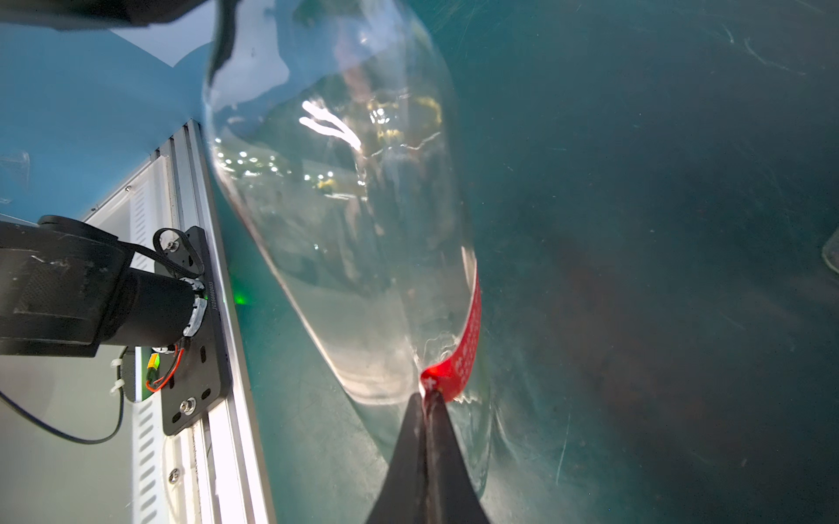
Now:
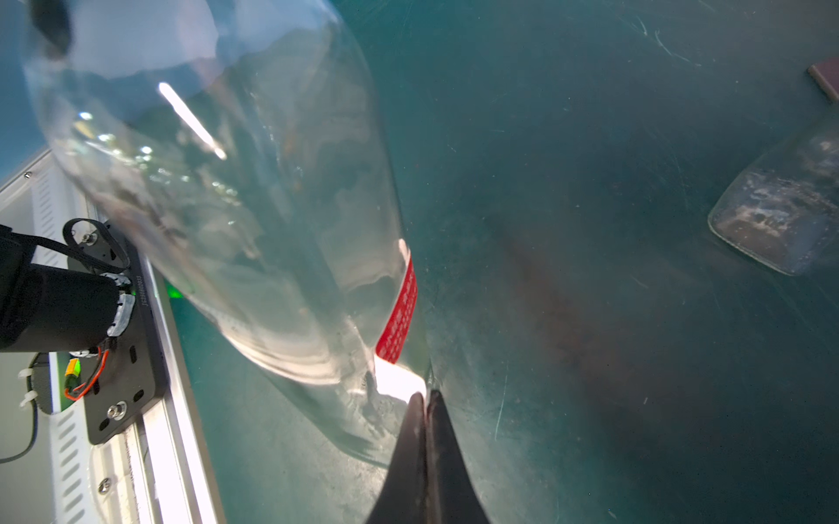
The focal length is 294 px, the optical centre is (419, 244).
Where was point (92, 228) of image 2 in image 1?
[175, 236]
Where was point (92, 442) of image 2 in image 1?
[165, 432]
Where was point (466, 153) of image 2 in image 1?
[524, 173]
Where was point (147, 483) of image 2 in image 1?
[209, 478]
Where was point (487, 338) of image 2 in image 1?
[547, 370]
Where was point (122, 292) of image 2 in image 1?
[197, 296]
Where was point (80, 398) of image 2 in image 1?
[158, 391]
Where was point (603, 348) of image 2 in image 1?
[687, 394]
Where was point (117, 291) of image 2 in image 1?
[193, 295]
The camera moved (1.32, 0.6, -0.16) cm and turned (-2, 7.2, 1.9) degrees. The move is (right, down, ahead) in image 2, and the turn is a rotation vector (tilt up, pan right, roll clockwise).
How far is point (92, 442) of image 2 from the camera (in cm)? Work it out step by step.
In image 1: (165, 432)
Lens distortion: small, but non-square pixels can throw off triangulation
Estimated depth ≈ 24.0 cm
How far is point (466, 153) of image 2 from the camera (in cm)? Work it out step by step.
In image 1: (524, 173)
Lens distortion: small
Corrected for the turn = (524, 173) rotated by (2, -7.2, -1.9) degrees = (482, 162)
Disparity in x = 482 - 466 = 16 px
Pixels from centre = 482 - 419 = 63 px
Depth = (focal length * move right - pixels from centre * move ahead) / disparity = (294 * 1.32 - 63 * (-0.16)) / 16 = (388.08 - (-10.08)) / 16 = 398.16 / 16 = 24.9 cm
